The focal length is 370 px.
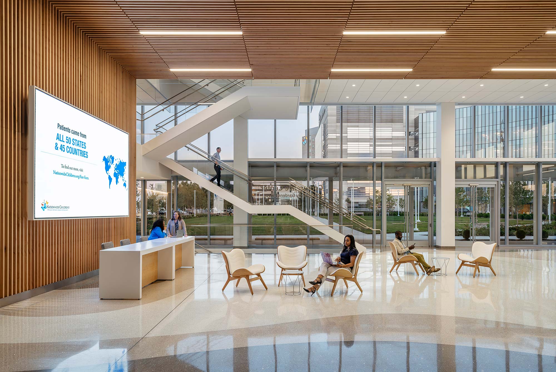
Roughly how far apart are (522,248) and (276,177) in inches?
432

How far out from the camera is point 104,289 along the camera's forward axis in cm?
664

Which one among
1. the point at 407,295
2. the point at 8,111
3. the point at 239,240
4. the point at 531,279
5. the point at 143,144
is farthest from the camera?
the point at 239,240

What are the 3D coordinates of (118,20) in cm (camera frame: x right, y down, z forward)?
(-299, -310, 692)

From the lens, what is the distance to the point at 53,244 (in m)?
7.04

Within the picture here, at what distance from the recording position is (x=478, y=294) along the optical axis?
7188mm

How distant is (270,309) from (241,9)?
512 cm

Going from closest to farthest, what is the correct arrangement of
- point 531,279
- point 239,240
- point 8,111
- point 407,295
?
point 8,111, point 407,295, point 531,279, point 239,240

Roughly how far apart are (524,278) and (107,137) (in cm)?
1034

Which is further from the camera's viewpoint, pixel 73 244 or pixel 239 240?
pixel 239 240

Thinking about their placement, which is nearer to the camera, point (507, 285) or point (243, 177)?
point (507, 285)

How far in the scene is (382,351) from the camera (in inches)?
165

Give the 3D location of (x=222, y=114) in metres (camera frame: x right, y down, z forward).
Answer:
(-1.85, -2.37, 12.25)

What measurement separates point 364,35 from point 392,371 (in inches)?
244

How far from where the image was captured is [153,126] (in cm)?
1288

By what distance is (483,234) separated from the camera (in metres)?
16.2

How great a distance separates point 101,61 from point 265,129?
8.48m

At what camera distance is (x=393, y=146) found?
1655 cm

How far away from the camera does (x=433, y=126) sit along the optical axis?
1645 cm

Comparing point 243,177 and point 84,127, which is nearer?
point 84,127

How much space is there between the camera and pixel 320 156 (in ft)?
53.7

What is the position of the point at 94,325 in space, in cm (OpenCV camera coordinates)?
(-255, 194, 514)

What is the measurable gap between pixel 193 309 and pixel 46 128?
154 inches
